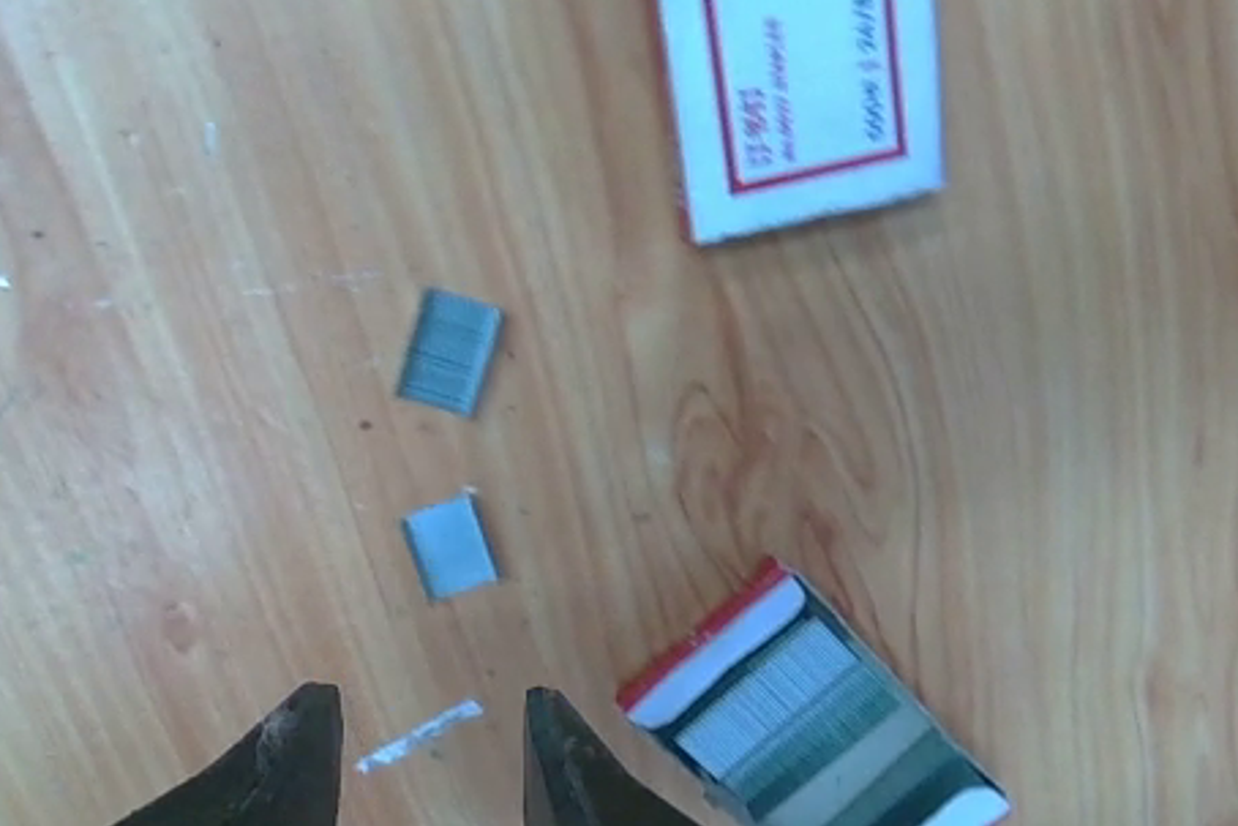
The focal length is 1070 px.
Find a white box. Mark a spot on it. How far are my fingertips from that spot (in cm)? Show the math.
Where the fingertips would meet: pixel (428, 713), depth ≈ 14.9 cm
White box: pixel (800, 28), depth ≈ 14.8 cm
Forward = object depth - fingertip depth = 14.8 - 14.9 = -0.1 cm
Right of the fingertips ≈ 5.2 cm
Down from the fingertips ≈ -9.6 cm
Straight-line distance = √(forward² + right² + down²) = √((-0.1)² + 5.2² + (-9.6)²) = 10.9 cm
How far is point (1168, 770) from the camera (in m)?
0.208
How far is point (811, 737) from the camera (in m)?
0.193
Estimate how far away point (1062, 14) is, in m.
0.161
